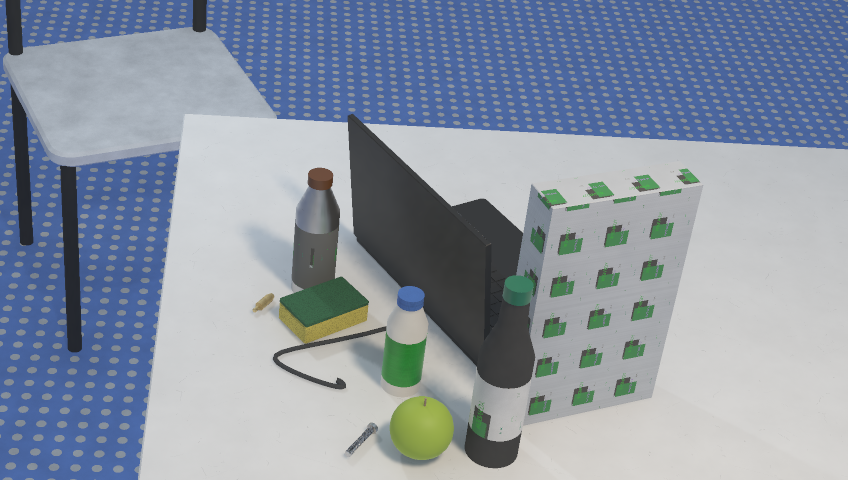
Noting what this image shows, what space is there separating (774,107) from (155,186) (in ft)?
5.548

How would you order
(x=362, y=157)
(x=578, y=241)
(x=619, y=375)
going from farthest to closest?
(x=362, y=157), (x=619, y=375), (x=578, y=241)

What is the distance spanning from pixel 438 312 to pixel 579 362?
0.217m

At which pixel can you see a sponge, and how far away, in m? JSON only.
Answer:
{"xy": [323, 309], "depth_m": 1.837}

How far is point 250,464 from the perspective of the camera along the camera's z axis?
165.3 centimetres

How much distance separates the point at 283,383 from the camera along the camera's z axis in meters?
1.767

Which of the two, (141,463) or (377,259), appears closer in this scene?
(141,463)

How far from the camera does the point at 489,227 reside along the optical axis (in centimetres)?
205.2

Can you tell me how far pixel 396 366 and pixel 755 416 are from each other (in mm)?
430

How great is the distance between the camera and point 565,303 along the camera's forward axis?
166.0 cm

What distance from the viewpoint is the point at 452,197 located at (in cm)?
212.5

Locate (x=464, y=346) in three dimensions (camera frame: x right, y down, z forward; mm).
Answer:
(48, 127, 1835)

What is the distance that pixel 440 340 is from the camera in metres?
1.862

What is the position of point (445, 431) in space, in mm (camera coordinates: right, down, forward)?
(23, 207, 1656)

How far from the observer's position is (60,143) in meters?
2.773

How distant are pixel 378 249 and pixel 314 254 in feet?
0.405

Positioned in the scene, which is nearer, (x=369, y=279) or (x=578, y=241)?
(x=578, y=241)

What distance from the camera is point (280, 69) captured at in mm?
4025
